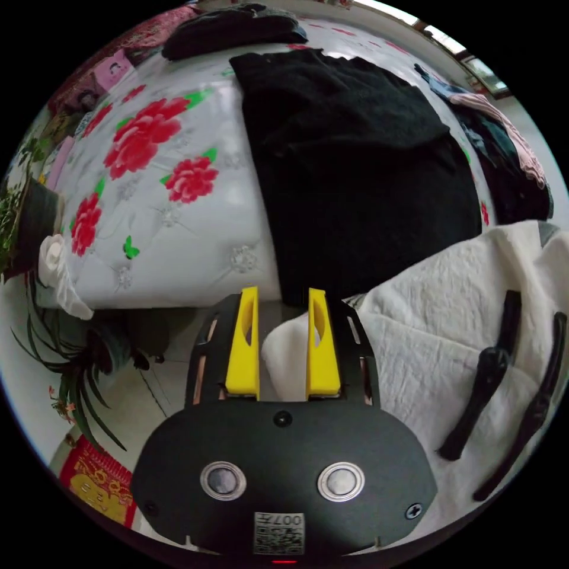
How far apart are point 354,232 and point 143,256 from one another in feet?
1.05

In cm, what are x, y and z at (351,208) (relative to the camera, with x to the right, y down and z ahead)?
(9.5, -11.6, 21.3)

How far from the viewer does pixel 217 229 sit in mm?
205

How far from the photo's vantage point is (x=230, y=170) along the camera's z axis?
0.660ft

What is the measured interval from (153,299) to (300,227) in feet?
0.84

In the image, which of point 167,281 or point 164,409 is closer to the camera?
point 167,281

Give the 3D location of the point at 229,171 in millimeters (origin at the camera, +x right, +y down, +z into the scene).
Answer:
(-84, -174, 201)

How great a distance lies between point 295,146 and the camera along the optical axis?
191 mm

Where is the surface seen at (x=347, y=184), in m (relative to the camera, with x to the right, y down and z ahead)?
(0.090, -0.155, 0.207)

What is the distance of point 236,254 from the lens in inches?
8.34

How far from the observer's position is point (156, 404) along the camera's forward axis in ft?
3.29

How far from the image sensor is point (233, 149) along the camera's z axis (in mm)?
197

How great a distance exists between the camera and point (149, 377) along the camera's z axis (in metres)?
0.98

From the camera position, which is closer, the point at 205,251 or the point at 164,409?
the point at 205,251

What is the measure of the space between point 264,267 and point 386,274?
183 mm

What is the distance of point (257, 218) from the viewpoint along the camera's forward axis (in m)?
0.21

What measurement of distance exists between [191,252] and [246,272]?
0.08 meters

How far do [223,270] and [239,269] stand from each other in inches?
0.88

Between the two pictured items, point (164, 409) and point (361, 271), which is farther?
point (164, 409)

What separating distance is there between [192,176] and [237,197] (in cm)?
8.8

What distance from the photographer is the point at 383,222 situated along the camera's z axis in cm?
21.7
